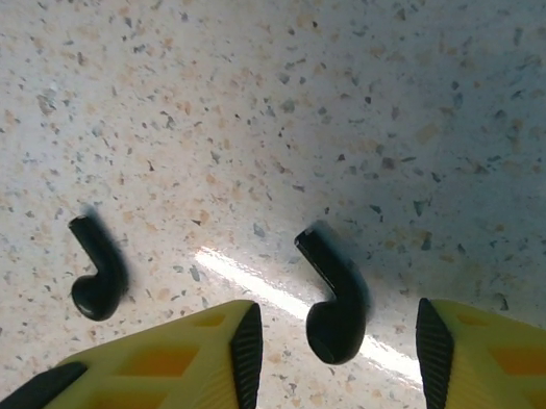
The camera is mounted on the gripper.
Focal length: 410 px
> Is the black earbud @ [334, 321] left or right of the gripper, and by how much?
Left 0.1 cm.
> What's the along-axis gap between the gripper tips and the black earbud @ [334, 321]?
0.6 cm.
